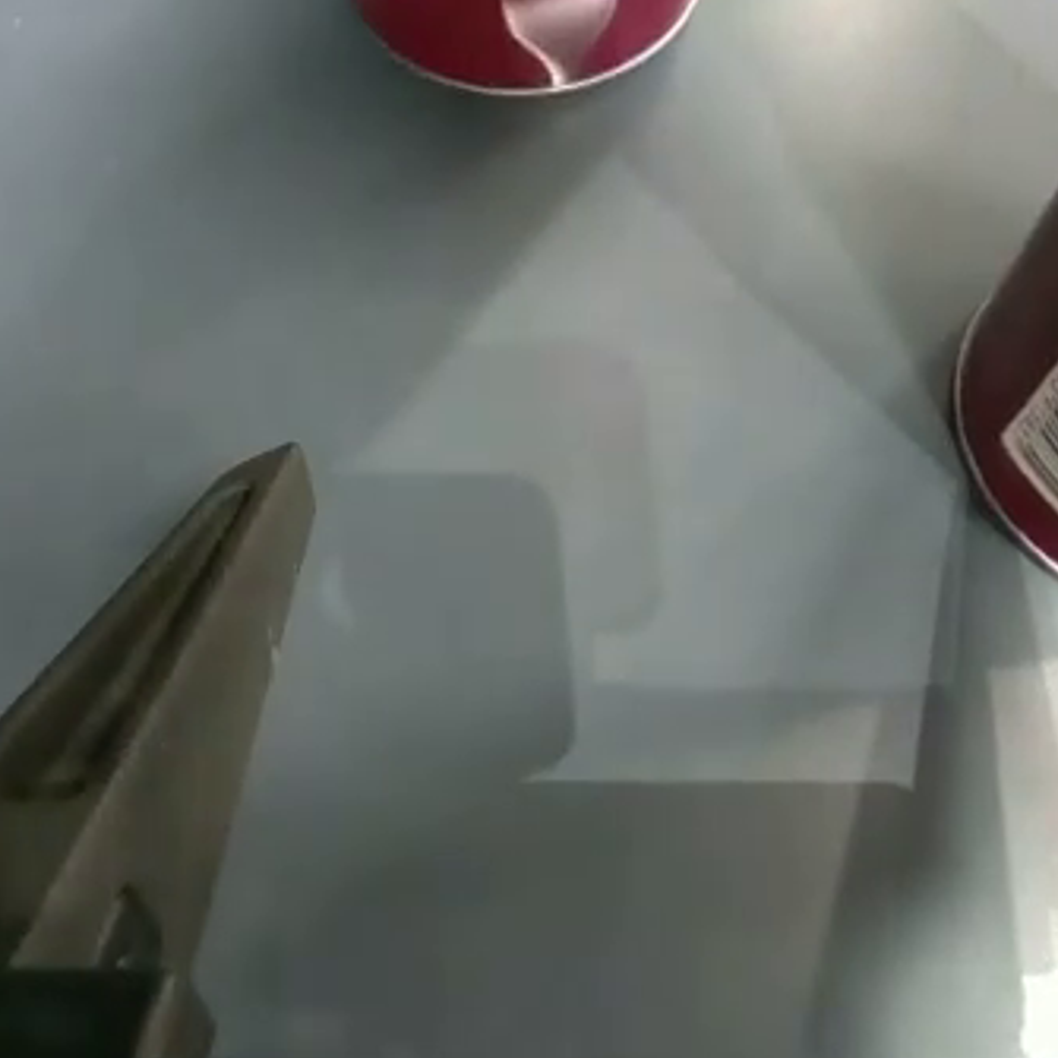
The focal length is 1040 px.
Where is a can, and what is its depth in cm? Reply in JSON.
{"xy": [510, 20], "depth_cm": 16.3}
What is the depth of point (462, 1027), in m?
0.126
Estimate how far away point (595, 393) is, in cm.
15.8
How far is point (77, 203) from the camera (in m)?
0.171
